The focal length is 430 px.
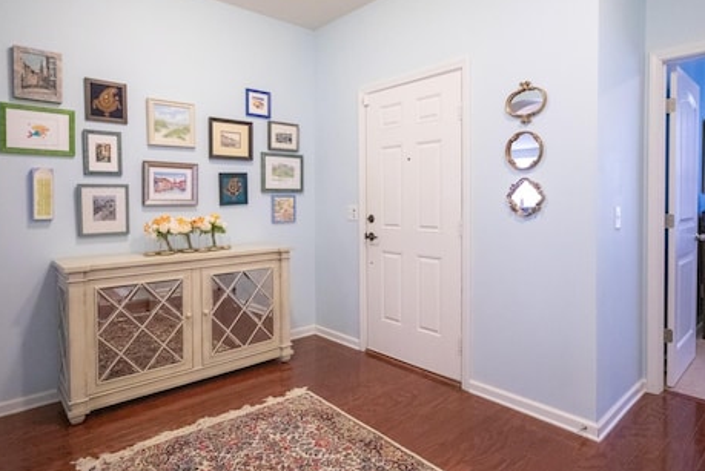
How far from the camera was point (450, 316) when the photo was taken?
2958mm

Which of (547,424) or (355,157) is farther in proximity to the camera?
(355,157)

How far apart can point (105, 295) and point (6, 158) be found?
101 cm

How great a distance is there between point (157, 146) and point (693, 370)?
421 cm

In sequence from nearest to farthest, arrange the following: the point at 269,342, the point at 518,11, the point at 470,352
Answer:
the point at 518,11 → the point at 470,352 → the point at 269,342

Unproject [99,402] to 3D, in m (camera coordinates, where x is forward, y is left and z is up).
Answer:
(2.66, 1.46, -0.96)

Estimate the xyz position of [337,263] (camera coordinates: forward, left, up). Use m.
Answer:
(3.86, 0.13, -0.24)

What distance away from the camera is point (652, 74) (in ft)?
8.46

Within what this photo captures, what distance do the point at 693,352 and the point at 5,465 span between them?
436 cm

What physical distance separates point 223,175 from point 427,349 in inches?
81.1

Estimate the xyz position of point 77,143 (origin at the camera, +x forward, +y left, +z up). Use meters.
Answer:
(2.84, 1.77, 0.60)

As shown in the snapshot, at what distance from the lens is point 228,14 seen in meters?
3.40

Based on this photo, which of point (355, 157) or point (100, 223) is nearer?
point (100, 223)

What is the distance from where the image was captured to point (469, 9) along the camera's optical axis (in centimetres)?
263

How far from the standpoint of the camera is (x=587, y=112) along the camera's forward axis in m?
2.16

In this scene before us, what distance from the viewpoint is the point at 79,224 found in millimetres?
2882

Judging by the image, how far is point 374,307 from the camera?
11.6 ft

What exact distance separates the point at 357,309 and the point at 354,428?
136cm

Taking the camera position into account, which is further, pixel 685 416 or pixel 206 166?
pixel 206 166

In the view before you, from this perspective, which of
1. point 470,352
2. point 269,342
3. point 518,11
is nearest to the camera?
point 518,11

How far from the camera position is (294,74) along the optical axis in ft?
12.6

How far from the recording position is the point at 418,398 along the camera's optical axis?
2777 mm

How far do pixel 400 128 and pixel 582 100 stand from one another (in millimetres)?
1334
